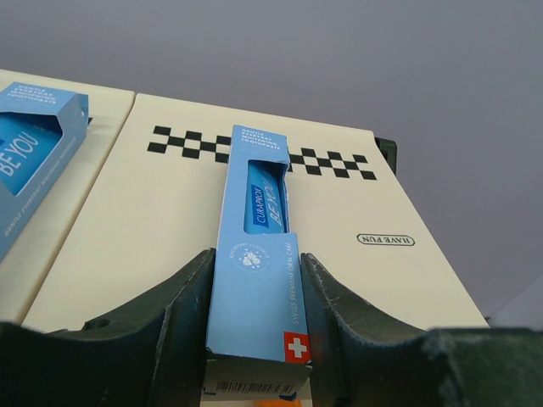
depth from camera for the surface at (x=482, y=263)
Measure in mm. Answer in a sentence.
The distance from the camera to the surface at (x=482, y=263) is 623 mm.
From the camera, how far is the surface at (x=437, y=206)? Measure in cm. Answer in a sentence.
Seen from the camera, the surface at (x=437, y=206) lies at a depth of 51.0 cm.
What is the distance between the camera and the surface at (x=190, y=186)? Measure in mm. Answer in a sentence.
The depth of the surface at (x=190, y=186) is 220 mm.
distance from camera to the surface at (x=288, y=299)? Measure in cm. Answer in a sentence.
In this image, the depth of the surface at (x=288, y=299) is roughly 12.4 cm.
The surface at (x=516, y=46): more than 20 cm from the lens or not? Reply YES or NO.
YES
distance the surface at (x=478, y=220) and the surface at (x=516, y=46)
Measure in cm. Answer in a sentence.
The estimated distance from the surface at (x=516, y=46) to the surface at (x=478, y=220) is 27.6 cm.
